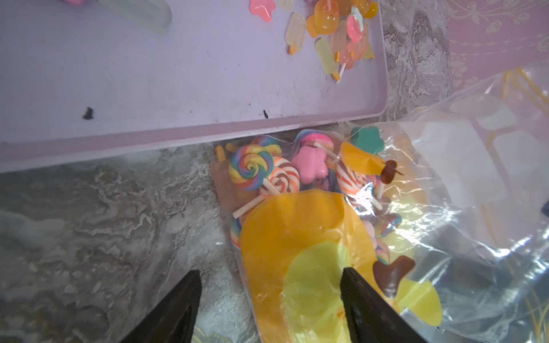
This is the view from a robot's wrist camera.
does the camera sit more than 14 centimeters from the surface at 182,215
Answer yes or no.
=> No
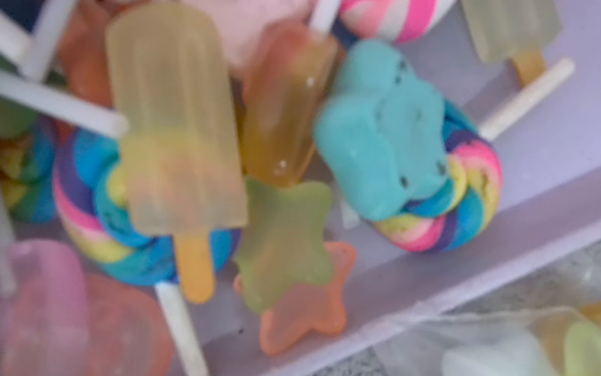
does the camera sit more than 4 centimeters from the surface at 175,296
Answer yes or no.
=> Yes
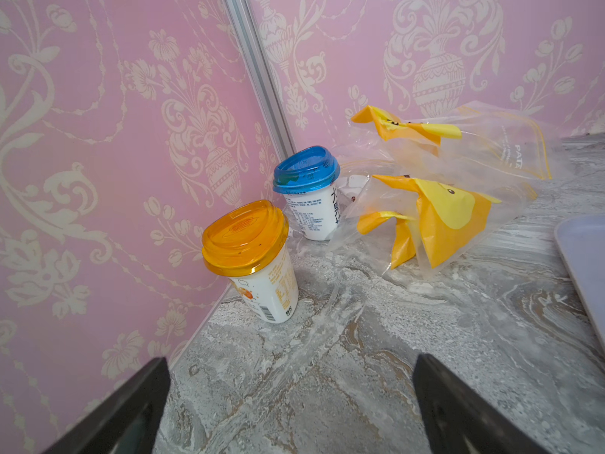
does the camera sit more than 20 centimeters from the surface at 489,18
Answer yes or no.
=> Yes
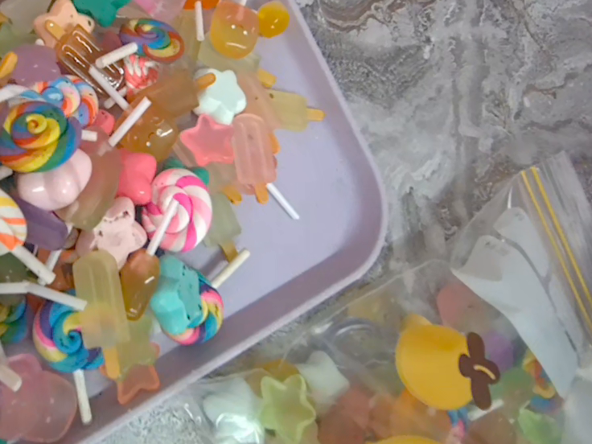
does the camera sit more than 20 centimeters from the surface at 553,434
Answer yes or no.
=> Yes
